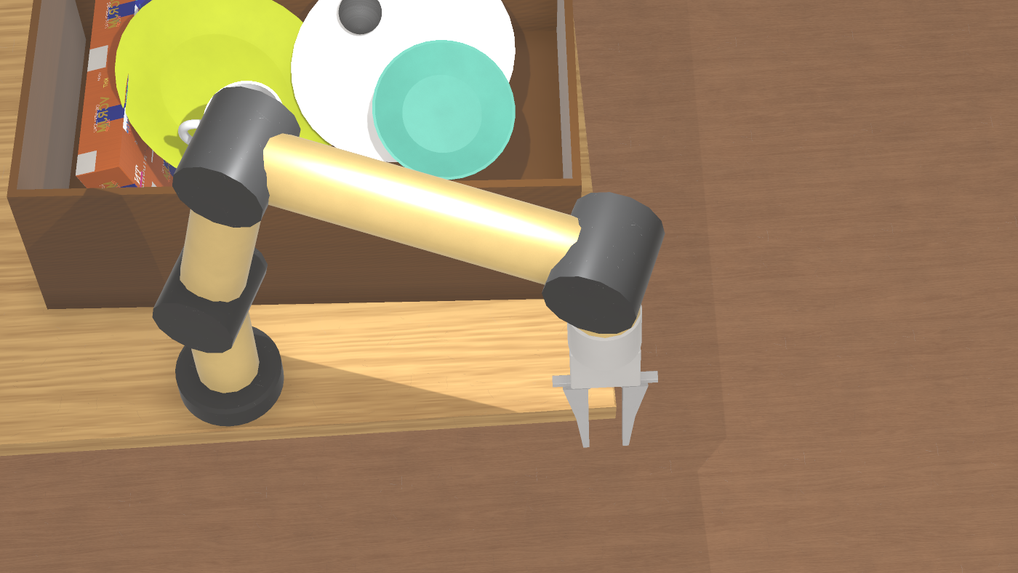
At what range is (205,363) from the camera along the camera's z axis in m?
2.181

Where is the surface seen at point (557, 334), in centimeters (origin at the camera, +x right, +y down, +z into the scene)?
(5.4, 5.4, 230.6)

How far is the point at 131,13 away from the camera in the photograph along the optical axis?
2.290 metres

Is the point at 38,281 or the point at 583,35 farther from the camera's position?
the point at 583,35

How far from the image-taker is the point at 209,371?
86.37 inches

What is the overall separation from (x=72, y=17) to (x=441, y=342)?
60.9cm

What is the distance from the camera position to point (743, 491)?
10.620 ft

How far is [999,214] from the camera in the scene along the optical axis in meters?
3.523

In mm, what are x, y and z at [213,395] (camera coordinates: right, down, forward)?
(-320, 119, 2224)

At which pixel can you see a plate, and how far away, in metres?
(443, 109), 2.260 metres

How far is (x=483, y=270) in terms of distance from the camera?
2278 mm

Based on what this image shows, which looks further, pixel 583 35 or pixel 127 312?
pixel 583 35

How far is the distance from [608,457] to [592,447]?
0.102 feet

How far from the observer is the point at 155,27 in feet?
7.490

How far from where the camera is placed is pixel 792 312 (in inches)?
134.53

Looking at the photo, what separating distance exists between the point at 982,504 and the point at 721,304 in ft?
1.763

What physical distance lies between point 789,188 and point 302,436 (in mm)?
1509

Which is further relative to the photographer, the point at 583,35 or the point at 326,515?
the point at 583,35
